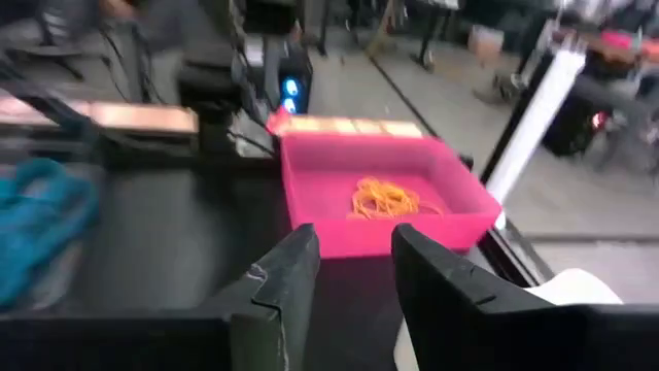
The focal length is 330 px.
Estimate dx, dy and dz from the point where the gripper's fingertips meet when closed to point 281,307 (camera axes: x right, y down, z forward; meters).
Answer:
(-0.019, 0.003, -0.051)

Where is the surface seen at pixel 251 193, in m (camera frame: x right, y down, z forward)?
(-0.104, 0.013, 0.458)

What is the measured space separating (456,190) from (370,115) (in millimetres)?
2426

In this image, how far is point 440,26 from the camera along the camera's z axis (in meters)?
4.495

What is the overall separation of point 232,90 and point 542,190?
2466mm

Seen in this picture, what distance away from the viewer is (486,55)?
15.481ft

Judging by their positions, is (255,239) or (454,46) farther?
(454,46)

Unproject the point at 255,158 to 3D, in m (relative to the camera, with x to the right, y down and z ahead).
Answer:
(-0.107, -0.038, 0.495)

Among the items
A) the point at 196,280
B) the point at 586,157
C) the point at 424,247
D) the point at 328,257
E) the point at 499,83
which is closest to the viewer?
the point at 424,247

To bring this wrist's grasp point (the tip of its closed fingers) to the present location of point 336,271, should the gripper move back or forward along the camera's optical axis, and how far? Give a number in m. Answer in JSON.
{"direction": "forward", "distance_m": 0.263}

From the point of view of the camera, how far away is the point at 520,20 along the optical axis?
450.8 centimetres

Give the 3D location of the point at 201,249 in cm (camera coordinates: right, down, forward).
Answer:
(-13.9, 7.2, 36.5)

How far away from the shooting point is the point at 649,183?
102.73 inches

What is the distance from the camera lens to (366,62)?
13.522ft

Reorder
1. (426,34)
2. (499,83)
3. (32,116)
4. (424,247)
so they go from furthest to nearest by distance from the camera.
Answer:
(426,34)
(499,83)
(32,116)
(424,247)

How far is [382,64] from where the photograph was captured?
4.191 meters

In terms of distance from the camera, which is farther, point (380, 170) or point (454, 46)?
point (454, 46)

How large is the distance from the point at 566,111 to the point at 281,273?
3.283 meters

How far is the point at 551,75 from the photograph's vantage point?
1.435m

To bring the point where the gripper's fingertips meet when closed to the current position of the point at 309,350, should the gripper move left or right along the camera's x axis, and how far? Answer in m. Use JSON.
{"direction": "left", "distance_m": 0.027}

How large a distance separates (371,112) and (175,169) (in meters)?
2.563

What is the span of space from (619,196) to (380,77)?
239.0cm

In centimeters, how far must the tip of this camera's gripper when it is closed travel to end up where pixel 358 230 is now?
25.6

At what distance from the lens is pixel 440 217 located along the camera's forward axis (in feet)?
1.231

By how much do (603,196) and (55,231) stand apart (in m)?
3.020

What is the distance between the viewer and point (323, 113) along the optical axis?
106.97 inches

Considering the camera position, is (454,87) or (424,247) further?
(454,87)
